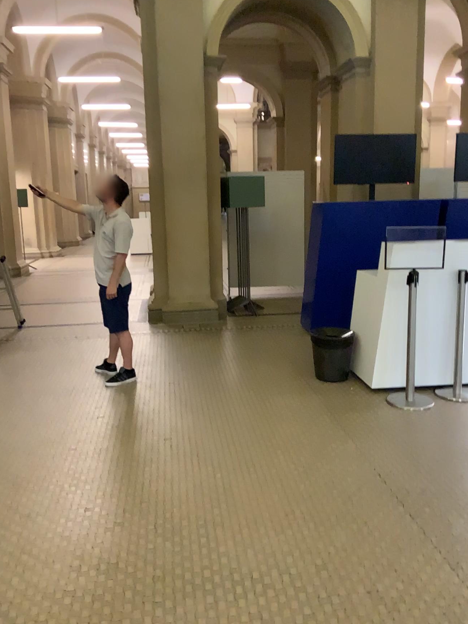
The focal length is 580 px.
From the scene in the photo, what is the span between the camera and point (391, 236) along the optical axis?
13.6ft

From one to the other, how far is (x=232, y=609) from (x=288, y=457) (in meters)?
1.30

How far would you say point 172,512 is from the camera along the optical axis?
285cm

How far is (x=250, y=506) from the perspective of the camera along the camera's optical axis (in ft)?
9.45

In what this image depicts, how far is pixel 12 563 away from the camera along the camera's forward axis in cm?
248

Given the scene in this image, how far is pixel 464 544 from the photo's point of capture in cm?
253

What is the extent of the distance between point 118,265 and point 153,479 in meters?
2.04

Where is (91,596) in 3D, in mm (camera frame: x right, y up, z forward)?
(-556, -1105, 2270)

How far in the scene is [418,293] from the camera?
419cm

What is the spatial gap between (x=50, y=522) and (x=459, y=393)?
121 inches

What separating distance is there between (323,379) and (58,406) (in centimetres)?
208

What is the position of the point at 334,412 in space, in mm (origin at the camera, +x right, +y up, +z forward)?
(716, -711, 4099)

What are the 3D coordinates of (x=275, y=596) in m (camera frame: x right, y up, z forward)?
(0.16, -1.09, 2.24)

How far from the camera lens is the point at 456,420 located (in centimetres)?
392

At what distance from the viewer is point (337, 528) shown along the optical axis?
2.68 meters

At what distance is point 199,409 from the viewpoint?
13.7ft

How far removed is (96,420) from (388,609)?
2.46 meters

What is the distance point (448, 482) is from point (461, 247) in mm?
1952
